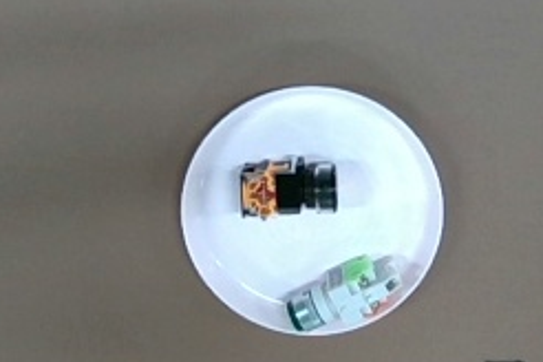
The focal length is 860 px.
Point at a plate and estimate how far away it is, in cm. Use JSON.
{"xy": [250, 259], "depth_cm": 62.4}
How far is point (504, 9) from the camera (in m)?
0.59
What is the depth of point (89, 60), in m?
0.61
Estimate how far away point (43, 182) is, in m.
0.62
